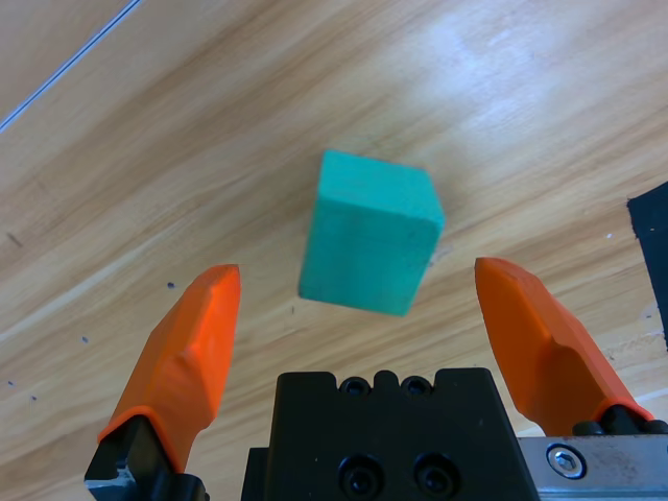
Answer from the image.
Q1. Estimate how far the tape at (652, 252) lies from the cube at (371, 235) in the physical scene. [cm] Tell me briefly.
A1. Measured point to point, the cube at (371, 235) and the tape at (652, 252) are 13.4 centimetres apart.

